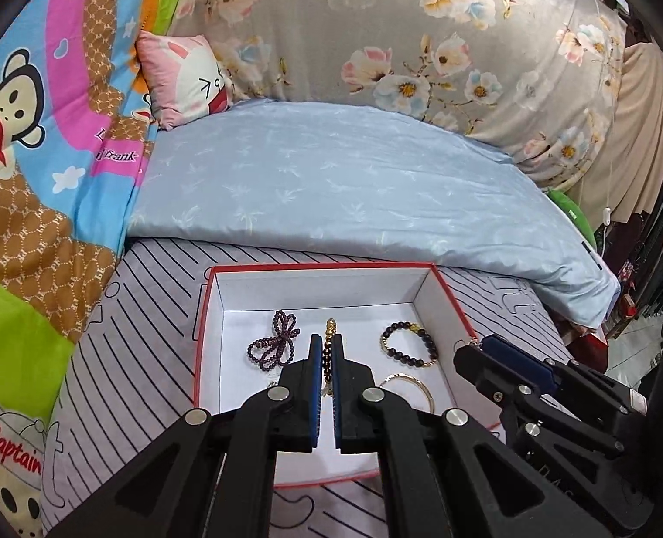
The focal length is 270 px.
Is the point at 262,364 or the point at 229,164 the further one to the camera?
the point at 229,164

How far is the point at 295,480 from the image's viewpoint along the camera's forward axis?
15.8 cm

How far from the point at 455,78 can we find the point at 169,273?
1.11 meters

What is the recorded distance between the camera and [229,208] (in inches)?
13.49

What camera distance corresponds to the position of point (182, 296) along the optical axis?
267mm

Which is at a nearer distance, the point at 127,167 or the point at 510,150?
the point at 127,167

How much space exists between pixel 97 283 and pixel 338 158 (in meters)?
0.49

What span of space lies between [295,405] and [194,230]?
305mm

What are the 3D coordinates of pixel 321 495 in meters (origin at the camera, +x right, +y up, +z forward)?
(-0.006, -0.175, 0.152)

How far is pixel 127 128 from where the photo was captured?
39.7 cm

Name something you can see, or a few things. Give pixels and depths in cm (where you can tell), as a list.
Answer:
- purple bead string (276,344)
- pink cartoon pillow (186,80): 55.6 cm
- red box (204,337): 17.9 cm
- light blue quilt (348,189): 43.4 cm
- colourful blanket (29,163)
- dark bead bracelet (409,346)

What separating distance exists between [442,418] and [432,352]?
0.22 m

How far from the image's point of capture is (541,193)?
32.62 inches

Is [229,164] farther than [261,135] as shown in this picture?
No

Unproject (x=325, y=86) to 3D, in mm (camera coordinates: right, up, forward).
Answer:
(-19, 688, 842)

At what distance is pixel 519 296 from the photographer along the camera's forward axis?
14.15 inches

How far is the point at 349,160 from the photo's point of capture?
535 millimetres

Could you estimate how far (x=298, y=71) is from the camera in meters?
0.79
